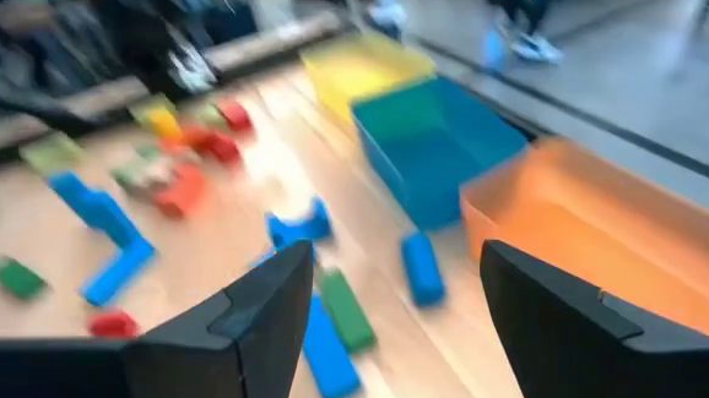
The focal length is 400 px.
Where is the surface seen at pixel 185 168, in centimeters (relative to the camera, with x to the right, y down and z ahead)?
(-20.6, -3.8, 48.8)

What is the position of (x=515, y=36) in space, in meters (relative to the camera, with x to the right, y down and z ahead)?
(0.999, -1.010, 2.420)

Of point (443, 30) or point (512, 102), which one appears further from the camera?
point (443, 30)

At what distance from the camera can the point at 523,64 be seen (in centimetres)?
217.5

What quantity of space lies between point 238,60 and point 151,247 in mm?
422

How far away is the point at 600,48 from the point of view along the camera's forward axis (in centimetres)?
217.2

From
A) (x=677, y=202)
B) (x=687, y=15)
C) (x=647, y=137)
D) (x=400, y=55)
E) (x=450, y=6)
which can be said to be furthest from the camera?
(x=450, y=6)

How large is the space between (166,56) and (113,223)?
14.46 inches

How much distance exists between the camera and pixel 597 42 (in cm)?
223.1

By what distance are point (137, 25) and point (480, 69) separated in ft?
6.416

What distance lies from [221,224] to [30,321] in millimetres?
191

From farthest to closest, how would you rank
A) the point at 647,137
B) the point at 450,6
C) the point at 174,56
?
the point at 450,6, the point at 647,137, the point at 174,56

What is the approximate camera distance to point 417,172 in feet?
1.454

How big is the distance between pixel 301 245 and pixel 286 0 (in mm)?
3752

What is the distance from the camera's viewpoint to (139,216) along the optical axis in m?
0.461

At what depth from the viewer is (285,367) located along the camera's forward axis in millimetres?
80

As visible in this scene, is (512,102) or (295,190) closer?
(295,190)

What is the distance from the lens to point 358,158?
0.478 m

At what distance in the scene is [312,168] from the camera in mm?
477

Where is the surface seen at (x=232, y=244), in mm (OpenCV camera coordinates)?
(-124, 46, 409)

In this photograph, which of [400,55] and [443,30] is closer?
[400,55]

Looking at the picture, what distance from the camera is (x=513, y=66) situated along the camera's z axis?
7.116 ft

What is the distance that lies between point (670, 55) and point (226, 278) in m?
2.551
